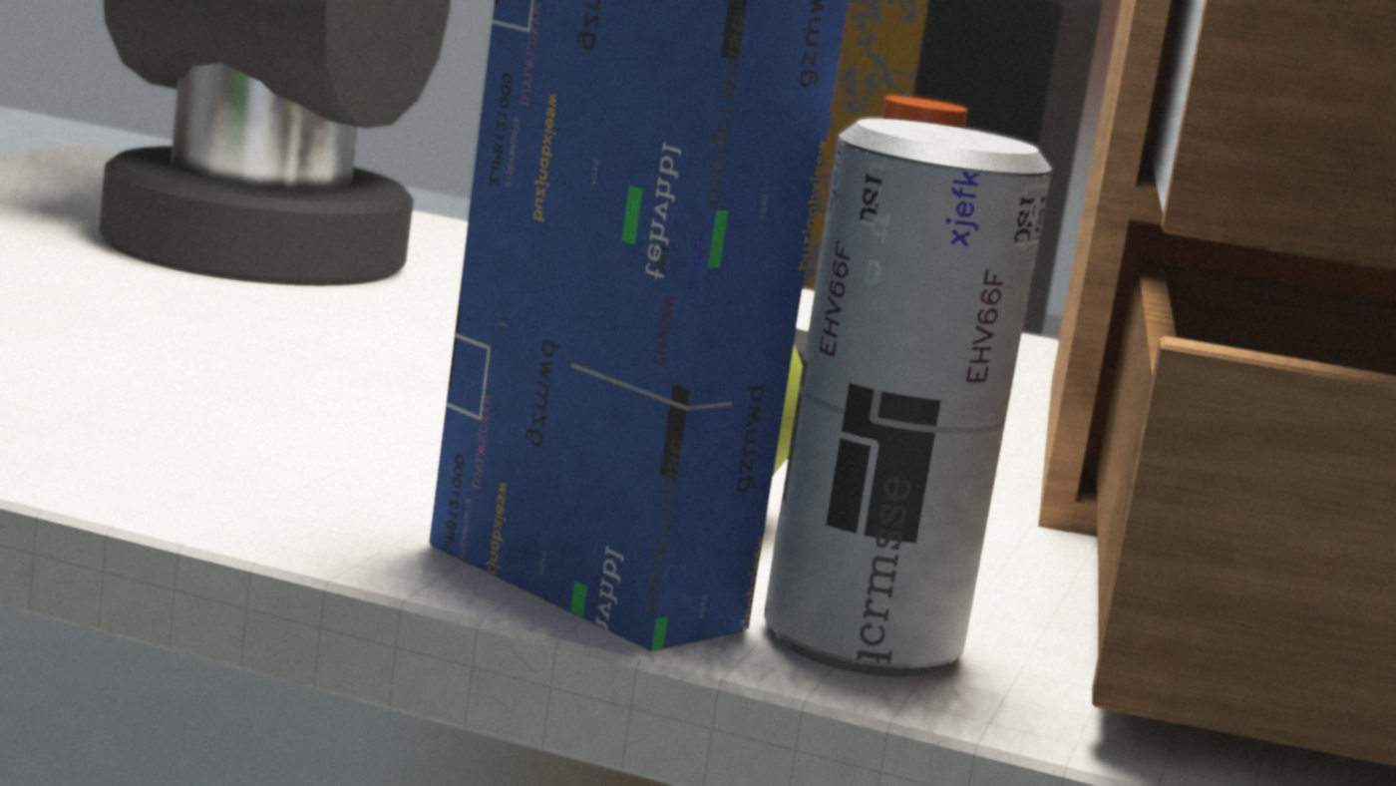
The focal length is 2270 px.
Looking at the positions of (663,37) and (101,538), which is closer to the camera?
(663,37)

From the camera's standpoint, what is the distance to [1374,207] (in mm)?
590

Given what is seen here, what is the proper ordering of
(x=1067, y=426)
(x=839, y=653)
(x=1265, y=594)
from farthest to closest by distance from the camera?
(x=1067, y=426) → (x=839, y=653) → (x=1265, y=594)

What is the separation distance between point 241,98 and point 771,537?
0.36 meters

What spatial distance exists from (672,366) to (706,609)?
0.217ft

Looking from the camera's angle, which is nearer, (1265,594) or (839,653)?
(1265,594)

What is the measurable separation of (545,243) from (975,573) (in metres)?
0.14

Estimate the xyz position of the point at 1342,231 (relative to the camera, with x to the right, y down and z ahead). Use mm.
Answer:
(168, -42, 593)

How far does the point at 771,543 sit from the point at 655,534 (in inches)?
4.51

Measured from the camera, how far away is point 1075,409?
718 mm

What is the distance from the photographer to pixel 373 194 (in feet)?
3.12

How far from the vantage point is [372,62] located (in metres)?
0.92

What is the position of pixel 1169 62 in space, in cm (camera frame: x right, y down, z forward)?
(16.2, -11.4, 78.4)

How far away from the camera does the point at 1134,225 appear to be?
36.77 inches

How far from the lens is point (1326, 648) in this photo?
52.6 cm

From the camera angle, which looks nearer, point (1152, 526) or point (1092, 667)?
point (1152, 526)

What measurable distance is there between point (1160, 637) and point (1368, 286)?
0.44 meters

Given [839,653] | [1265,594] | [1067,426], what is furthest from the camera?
[1067,426]

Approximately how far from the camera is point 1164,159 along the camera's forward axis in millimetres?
699

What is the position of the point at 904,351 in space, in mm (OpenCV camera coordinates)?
(50, -10, 548)

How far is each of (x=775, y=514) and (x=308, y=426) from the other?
0.15m

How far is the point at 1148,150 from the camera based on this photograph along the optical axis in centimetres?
81.7

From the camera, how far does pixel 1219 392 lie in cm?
51.8
